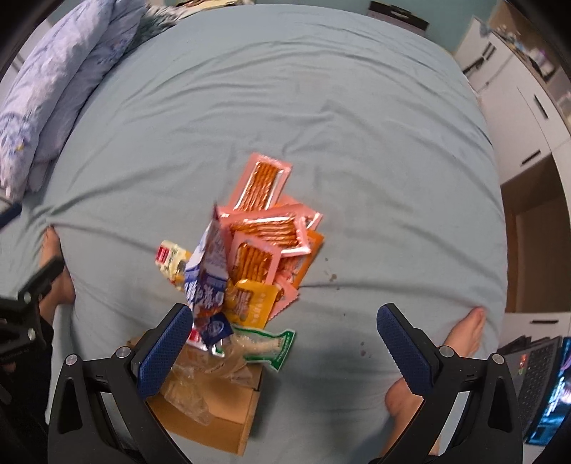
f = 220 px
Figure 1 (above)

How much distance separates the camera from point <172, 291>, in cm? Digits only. 31.8
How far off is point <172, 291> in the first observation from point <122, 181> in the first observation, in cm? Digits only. 25.3
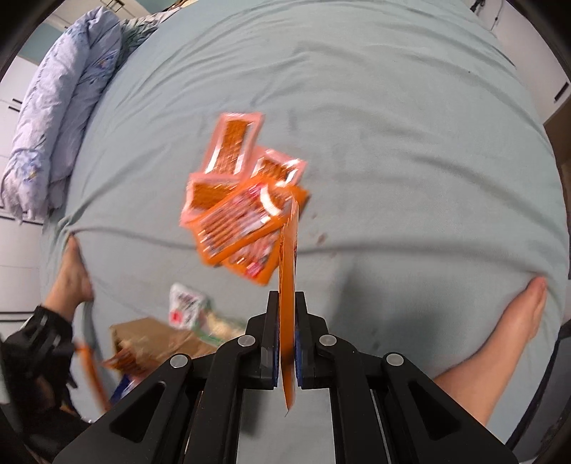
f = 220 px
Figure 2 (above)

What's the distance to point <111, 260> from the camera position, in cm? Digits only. 30.9
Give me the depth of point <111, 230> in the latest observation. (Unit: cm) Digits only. 31.7
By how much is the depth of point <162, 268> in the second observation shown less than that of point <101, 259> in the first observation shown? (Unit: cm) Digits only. 6.3
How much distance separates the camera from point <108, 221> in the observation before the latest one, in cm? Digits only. 34.3
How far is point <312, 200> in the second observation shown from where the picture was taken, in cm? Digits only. 23.5
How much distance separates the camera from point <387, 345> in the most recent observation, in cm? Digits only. 19.7
